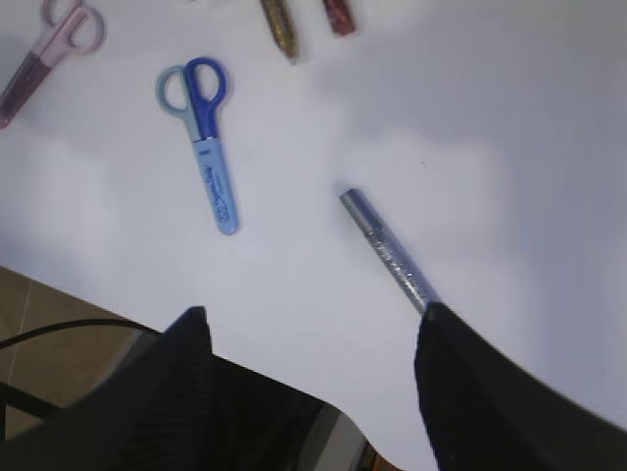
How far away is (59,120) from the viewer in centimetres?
36.3

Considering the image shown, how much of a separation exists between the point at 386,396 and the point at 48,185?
0.295m

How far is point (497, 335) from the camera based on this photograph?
1.015ft

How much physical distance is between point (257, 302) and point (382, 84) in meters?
0.172

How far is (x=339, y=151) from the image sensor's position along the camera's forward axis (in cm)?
32.0

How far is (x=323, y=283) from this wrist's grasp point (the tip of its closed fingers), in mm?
211

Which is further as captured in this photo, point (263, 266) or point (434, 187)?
point (263, 266)

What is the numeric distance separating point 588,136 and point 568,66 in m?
0.043

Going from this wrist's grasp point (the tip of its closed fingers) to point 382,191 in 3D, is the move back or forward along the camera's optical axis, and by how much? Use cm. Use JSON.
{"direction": "forward", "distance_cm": 19.5}

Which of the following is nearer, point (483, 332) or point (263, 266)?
point (483, 332)

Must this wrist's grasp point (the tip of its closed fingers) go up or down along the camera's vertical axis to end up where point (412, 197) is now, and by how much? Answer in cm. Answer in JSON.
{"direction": "up", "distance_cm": 3.8}

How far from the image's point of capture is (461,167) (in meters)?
0.304

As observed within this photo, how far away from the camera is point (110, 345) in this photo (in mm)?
1223

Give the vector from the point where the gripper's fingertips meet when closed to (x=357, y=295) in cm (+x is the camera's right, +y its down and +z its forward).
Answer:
(2.9, 2.8, 20.5)

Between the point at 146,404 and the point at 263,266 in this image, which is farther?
the point at 263,266

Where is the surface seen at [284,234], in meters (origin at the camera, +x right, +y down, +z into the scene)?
(-0.022, 0.011, 0.334)

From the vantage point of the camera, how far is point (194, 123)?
33.3cm

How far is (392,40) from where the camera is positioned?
1.002 feet

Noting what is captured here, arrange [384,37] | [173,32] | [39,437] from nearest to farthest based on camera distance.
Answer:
[39,437] → [384,37] → [173,32]

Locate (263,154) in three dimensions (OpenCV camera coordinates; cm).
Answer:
(-3.6, -4.4, 33.1)

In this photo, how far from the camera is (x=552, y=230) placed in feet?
0.970

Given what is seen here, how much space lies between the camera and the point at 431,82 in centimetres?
30.3

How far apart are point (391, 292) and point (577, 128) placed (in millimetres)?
151

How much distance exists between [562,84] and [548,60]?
0.055 feet

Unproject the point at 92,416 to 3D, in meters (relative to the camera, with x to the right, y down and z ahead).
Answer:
(-0.034, 0.030, 0.073)

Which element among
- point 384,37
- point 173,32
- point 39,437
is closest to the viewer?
point 39,437

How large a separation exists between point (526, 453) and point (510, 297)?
10.25 inches
